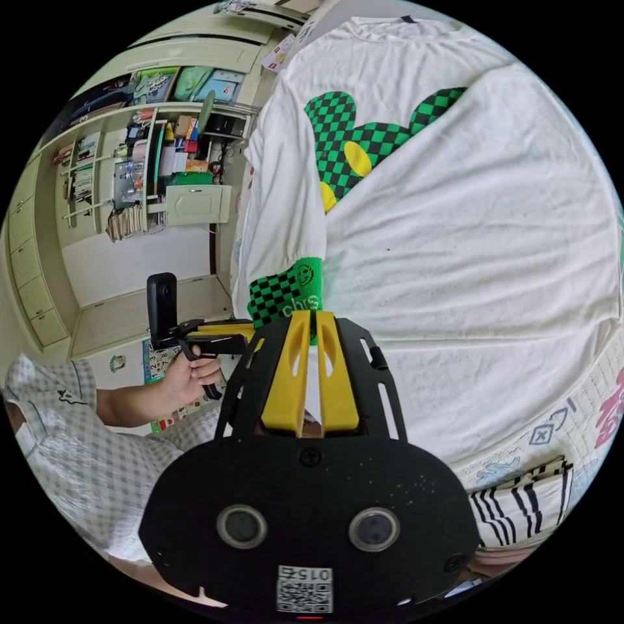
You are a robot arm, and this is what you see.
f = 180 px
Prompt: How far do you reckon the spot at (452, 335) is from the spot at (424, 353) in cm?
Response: Around 2.9 cm

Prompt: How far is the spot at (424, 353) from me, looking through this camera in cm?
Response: Around 13.3 cm

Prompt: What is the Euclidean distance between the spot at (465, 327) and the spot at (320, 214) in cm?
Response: Around 15.9 cm

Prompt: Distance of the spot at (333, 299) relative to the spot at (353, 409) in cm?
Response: Around 14.3 cm

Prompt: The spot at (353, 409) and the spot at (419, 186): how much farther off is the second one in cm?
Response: Around 3.4 cm

